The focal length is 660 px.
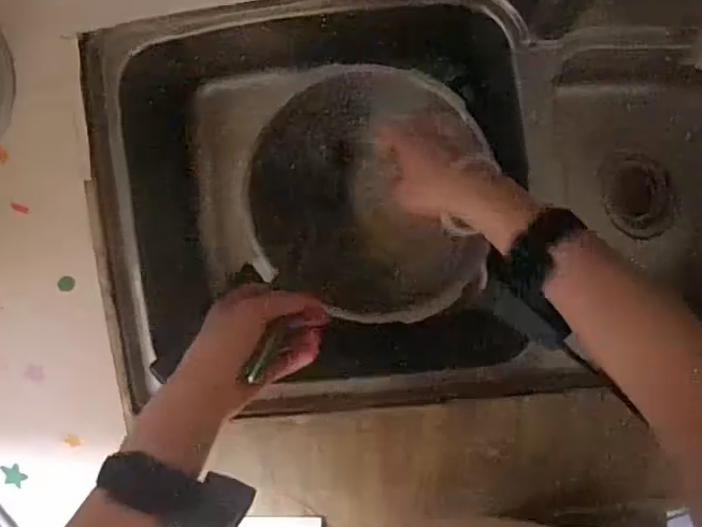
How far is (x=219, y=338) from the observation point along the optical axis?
46.7 cm

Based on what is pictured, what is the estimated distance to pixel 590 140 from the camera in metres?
0.764

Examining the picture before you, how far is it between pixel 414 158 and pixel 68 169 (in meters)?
0.301

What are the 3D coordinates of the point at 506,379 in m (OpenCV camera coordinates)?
(0.135, 0.097, 0.551)

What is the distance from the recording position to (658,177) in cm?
75.7

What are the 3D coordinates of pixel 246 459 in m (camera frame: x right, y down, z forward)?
(-0.091, 0.174, 0.566)

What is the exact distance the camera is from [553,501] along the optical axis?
549 millimetres

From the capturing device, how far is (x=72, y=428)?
0.583 meters

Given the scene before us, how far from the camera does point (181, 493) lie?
0.405 metres

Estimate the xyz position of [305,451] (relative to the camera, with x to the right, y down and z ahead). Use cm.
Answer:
(-3.7, 16.3, 55.9)

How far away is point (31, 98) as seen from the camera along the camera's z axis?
537 millimetres

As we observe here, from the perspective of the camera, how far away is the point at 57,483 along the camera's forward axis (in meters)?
0.586

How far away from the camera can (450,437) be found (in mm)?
547
